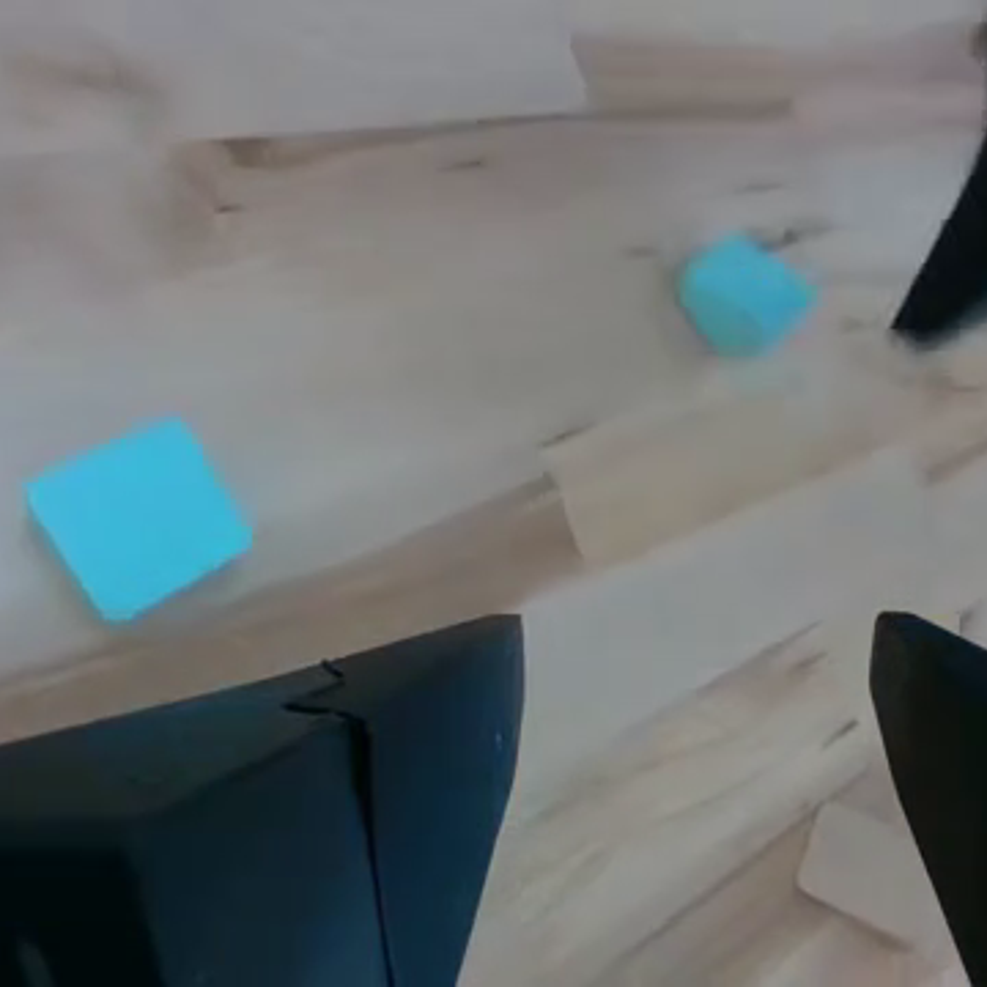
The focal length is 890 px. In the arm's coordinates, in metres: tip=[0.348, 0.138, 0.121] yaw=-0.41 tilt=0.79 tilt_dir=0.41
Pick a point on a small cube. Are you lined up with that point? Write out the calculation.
Small cube: at (744, 291)
Where the gripper would land, going straight down: (365, 669)
Error right in the image: about 0.117 m
Error up in the image: about 0.122 m
Image right, in the arm's axes = (cos(yaw), sin(yaw)) = (cos(-0.41), sin(-0.41)) = (0.917, -0.399)
Image up, in the arm's axes = (-sin(yaw), cos(yaw)) = (0.399, 0.917)
Move = error right * image right + error up * image up = 0.117 * (0.917, -0.399) + 0.122 * (0.399, 0.917) = (0.156, 0.065) m
Goal = tip + move = (0.348, 0.138) + (0.156, 0.065) = (0.504, 0.203) m
Distance to move = sqrt(0.156^2 + 0.065^2) = 0.169 m
Lined up (within 0.02 m)? 0.169 >= 0.02, so no
